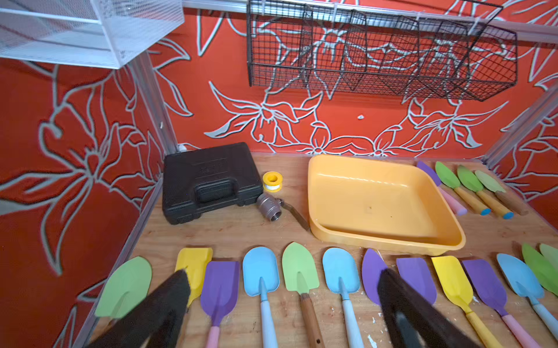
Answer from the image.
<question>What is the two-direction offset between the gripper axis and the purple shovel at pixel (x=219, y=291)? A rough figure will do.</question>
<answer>Shift 12 cm left and 27 cm down.</answer>
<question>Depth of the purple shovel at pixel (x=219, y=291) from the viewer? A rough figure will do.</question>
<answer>Somewhere near 36 cm.</answer>
